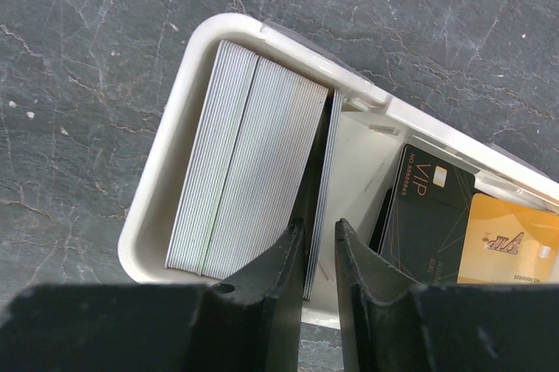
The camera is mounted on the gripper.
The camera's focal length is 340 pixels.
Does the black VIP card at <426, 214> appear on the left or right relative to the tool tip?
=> right
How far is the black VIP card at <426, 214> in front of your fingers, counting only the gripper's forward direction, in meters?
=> 0.027 meters
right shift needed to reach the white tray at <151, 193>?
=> no
